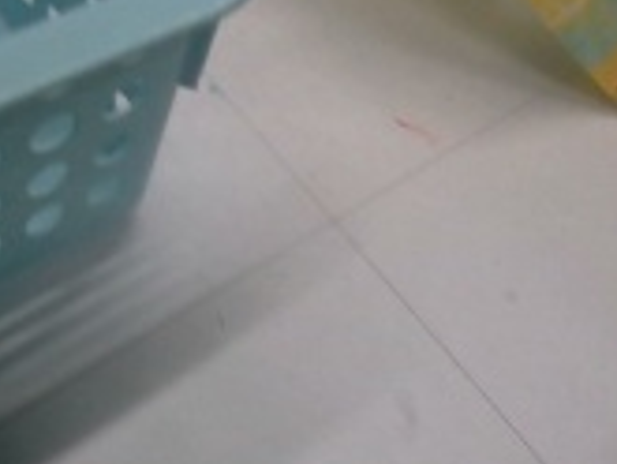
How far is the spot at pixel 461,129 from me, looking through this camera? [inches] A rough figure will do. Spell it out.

nine inches

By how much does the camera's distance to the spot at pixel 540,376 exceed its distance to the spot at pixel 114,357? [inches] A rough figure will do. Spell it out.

one inch

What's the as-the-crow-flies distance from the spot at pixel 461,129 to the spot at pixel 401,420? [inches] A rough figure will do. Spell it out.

four inches

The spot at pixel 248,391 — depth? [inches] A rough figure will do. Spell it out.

seven inches

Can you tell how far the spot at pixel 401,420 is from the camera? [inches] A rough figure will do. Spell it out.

seven inches

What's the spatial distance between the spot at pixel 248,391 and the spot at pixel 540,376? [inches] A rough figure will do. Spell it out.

three inches

